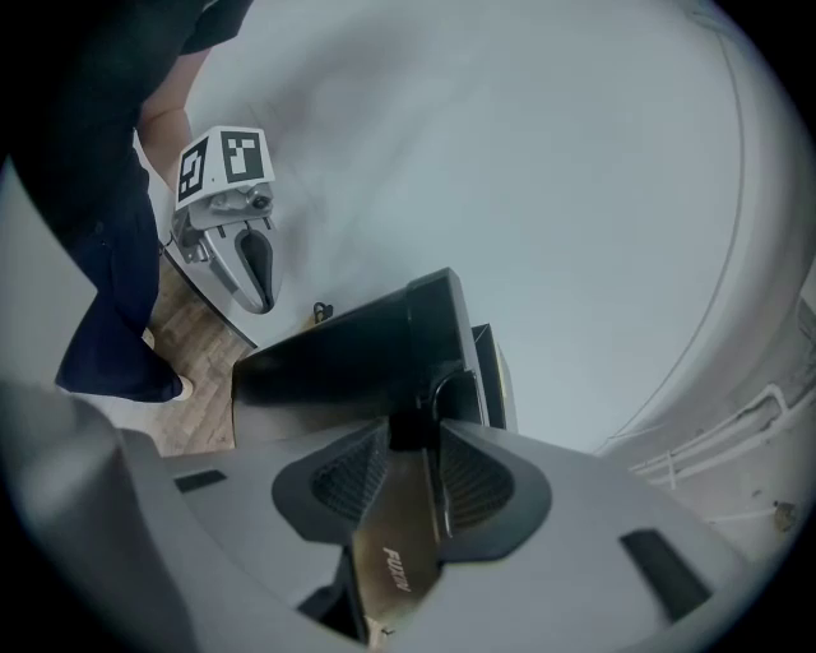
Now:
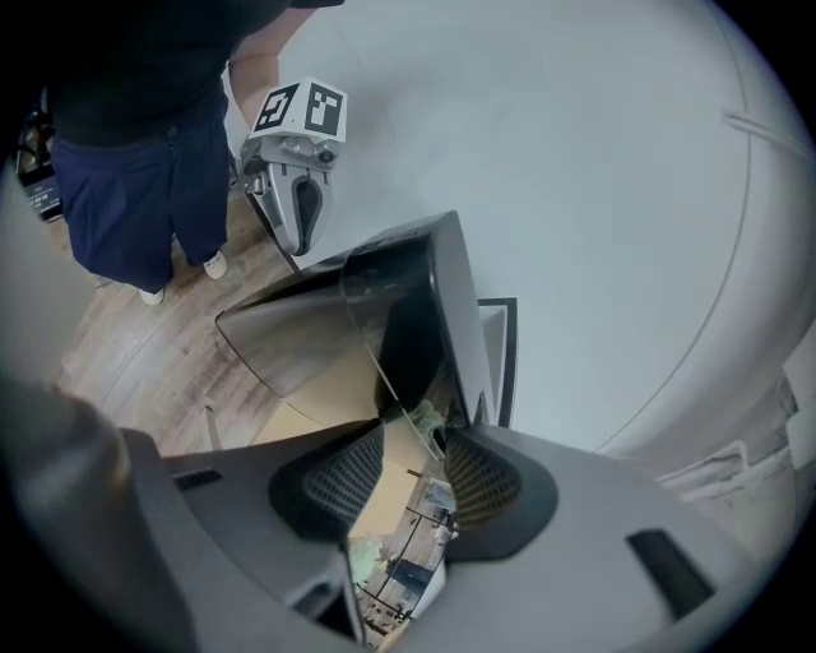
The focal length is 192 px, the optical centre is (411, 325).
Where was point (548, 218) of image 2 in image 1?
[512, 176]
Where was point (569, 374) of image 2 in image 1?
[578, 377]
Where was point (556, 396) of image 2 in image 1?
[567, 401]
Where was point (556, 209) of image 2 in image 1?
[520, 160]
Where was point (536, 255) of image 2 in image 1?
[507, 239]
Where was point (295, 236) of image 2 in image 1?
moved
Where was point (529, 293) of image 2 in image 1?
[510, 296]
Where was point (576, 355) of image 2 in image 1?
[585, 355]
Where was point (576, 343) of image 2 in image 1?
[584, 342]
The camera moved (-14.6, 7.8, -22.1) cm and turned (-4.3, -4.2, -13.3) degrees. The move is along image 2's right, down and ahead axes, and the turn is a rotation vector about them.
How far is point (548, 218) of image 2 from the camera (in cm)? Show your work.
Same point in image 1: (512, 176)
Lens distortion: too large to triangulate
Depth ≈ 47.2 cm
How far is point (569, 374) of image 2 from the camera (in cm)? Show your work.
Same point in image 1: (578, 377)
Lens distortion: too large to triangulate
Depth ≈ 85.4 cm
